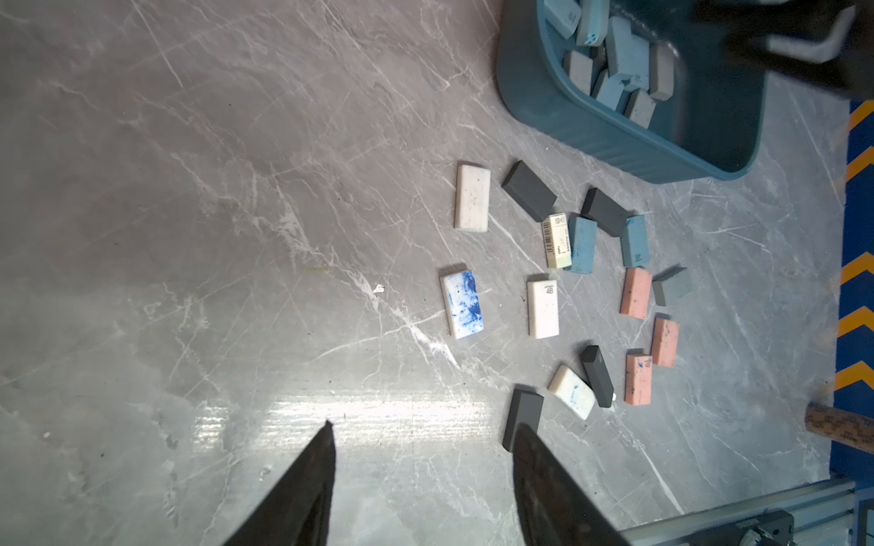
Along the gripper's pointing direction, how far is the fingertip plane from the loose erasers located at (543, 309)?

approx. 14.8 cm

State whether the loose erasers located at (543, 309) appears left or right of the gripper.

right

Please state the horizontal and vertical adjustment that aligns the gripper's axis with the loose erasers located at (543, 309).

9.6 cm to the right / 5.4 cm down

